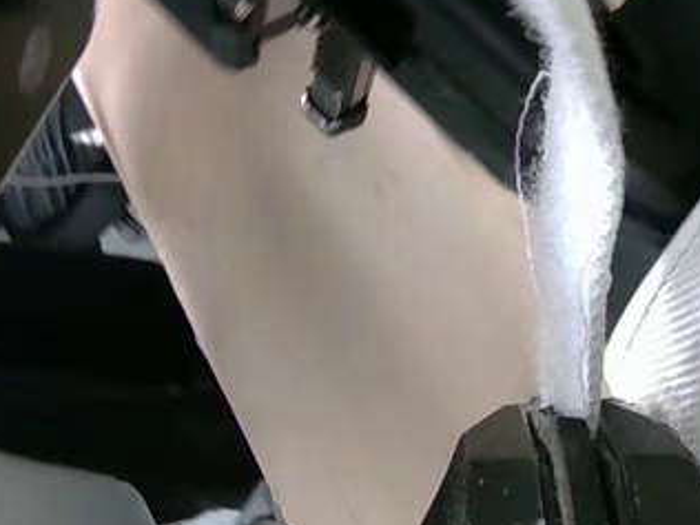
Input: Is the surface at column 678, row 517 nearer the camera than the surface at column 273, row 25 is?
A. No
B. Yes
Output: B
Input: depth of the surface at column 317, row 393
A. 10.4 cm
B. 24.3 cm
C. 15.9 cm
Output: B
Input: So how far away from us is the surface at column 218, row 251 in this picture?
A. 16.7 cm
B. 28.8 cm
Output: B
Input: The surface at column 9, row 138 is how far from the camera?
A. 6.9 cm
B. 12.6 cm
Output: B
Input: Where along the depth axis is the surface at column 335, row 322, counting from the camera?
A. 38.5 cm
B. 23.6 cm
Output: B
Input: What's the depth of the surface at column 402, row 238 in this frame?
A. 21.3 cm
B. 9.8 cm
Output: A
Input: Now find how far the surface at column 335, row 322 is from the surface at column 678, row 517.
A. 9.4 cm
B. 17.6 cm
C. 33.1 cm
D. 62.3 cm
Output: B
